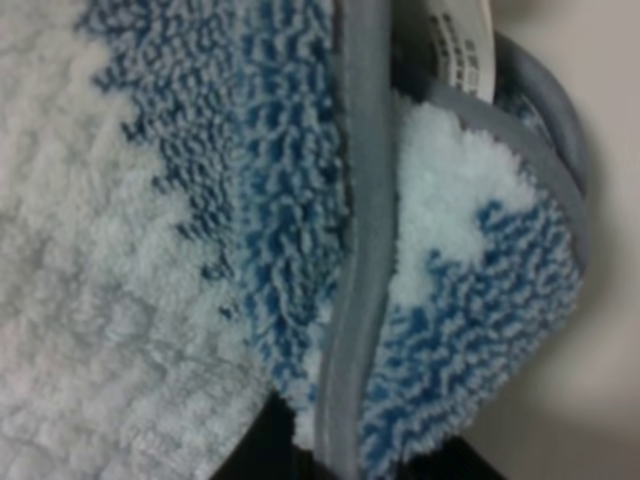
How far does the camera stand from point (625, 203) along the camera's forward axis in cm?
11.3

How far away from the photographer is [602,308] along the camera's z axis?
117 millimetres

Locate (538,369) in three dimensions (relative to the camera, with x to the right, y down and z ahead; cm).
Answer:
(4.3, 2.5, 12.1)

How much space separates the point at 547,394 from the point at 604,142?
5.0 centimetres

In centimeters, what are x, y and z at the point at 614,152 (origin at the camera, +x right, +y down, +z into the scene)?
(5.3, -1.6, 11.1)

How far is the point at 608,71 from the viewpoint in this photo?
0.108 metres

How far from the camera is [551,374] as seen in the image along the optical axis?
0.121 metres

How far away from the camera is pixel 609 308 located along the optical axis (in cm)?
11.7

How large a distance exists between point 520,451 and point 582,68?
0.247ft

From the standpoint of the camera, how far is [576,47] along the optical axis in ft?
0.351

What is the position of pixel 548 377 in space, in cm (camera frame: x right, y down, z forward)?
(4.5, 2.7, 12.1)

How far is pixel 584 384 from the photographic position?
0.121 metres

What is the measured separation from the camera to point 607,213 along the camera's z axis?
11.3 cm

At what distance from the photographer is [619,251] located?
11.5 cm
